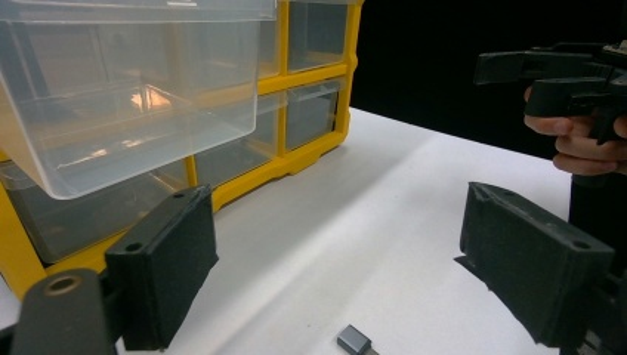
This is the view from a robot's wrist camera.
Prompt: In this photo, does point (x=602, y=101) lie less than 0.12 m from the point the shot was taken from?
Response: No.

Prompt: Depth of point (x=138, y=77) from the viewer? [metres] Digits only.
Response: 0.134

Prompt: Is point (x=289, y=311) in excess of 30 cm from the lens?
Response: No.

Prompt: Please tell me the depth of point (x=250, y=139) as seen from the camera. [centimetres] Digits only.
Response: 34.2

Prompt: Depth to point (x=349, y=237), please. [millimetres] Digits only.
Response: 310

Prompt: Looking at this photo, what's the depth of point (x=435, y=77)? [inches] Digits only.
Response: 40.9

